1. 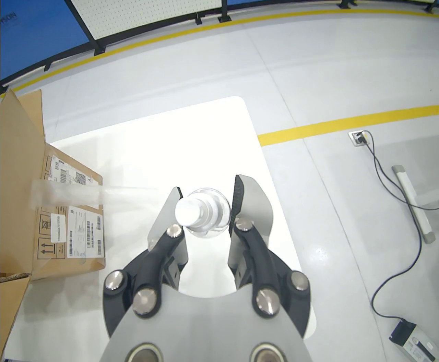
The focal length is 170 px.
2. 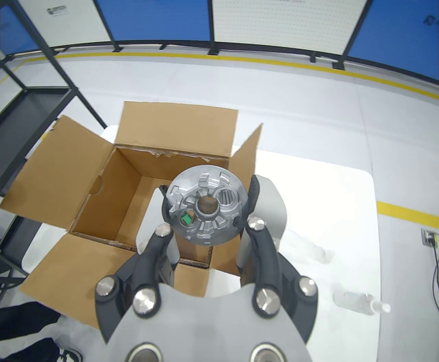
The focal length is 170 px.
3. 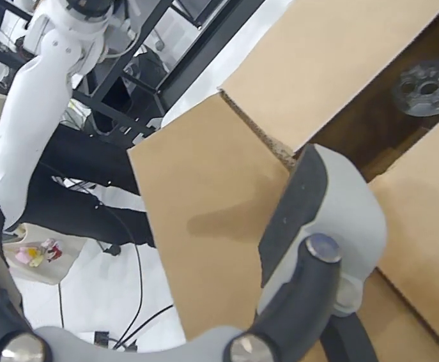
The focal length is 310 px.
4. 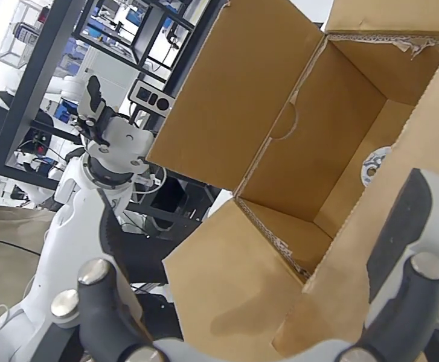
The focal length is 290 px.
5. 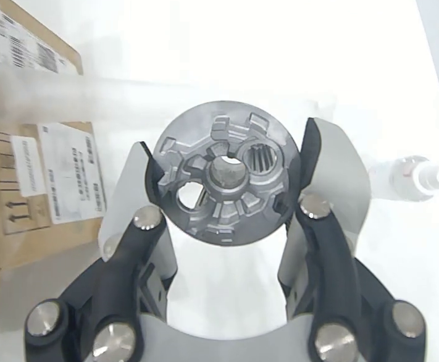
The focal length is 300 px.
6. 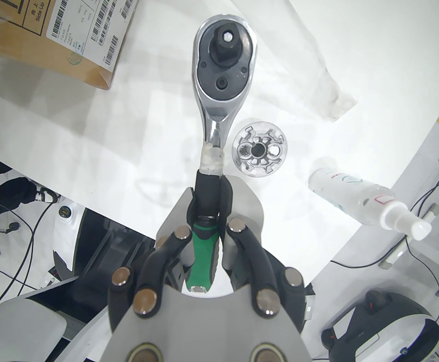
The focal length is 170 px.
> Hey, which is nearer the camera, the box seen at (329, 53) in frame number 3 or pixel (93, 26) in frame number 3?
box seen at (329, 53) in frame number 3
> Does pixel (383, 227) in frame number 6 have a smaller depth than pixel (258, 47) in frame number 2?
Yes
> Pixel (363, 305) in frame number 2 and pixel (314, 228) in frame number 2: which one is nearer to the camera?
pixel (363, 305) in frame number 2
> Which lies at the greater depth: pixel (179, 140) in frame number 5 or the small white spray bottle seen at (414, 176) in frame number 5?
small white spray bottle seen at (414, 176) in frame number 5
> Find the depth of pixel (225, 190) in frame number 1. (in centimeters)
39.1
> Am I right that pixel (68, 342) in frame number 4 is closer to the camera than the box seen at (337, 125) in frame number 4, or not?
Yes
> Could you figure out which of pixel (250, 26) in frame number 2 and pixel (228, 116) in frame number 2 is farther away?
pixel (250, 26) in frame number 2
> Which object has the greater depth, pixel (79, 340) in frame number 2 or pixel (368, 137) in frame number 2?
pixel (368, 137) in frame number 2
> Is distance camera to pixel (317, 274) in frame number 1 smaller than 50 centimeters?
No
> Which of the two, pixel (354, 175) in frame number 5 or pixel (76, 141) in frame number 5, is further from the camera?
pixel (76, 141) in frame number 5
